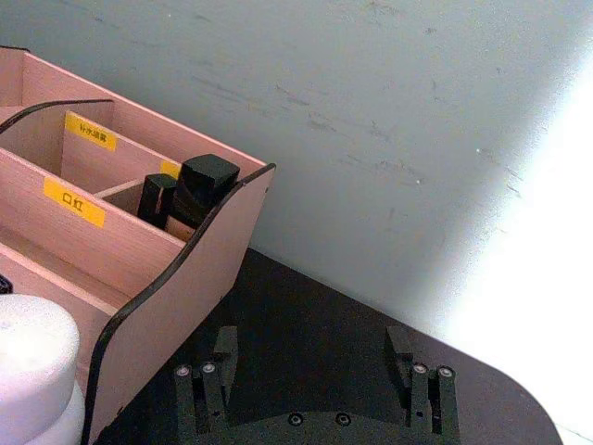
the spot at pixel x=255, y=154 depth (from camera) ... 17 in
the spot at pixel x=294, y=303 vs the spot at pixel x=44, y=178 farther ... the spot at pixel x=294, y=303
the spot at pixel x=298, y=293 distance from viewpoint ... 16 in
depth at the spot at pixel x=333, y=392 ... 12 in
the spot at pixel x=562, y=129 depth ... 13 in
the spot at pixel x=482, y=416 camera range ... 13 in
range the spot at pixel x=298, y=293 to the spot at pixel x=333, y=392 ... 5 in
